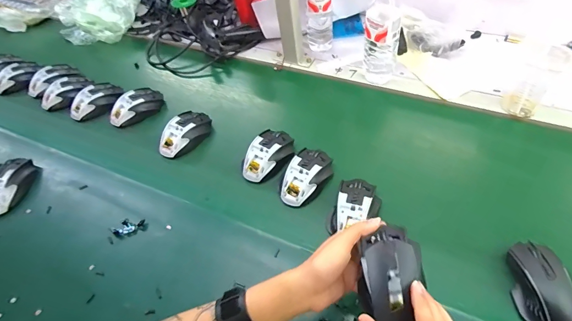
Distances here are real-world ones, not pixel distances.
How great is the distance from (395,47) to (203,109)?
43.6cm

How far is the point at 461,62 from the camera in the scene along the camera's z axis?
739 millimetres

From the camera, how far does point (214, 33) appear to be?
0.871 m

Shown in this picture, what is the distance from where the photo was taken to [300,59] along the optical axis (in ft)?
2.630

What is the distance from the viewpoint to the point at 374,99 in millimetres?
765

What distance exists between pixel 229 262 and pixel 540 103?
66.9 centimetres

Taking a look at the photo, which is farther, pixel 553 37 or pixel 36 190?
pixel 553 37

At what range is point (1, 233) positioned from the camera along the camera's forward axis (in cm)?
61.2

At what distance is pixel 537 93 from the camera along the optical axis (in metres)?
0.582

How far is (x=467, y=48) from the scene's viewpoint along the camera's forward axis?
0.776 metres

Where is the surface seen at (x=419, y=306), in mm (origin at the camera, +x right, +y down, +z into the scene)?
(126, 136, 315)

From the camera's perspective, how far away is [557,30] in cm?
72.2

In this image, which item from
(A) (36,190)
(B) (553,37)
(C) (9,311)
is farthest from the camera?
(B) (553,37)

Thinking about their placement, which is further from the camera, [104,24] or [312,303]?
[104,24]

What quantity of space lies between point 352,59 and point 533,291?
58.6 cm

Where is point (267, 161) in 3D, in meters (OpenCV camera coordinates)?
(-0.032, 0.001, 0.608)

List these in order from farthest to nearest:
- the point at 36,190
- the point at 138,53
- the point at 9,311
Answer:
the point at 138,53 > the point at 36,190 > the point at 9,311

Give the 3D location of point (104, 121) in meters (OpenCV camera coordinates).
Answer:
(-0.397, -0.088, 0.770)

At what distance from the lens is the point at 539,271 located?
16.61 inches

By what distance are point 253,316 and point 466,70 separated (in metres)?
0.671

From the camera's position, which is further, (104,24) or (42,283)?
(104,24)

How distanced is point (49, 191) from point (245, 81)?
18.52 inches

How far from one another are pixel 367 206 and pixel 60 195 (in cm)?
54.5
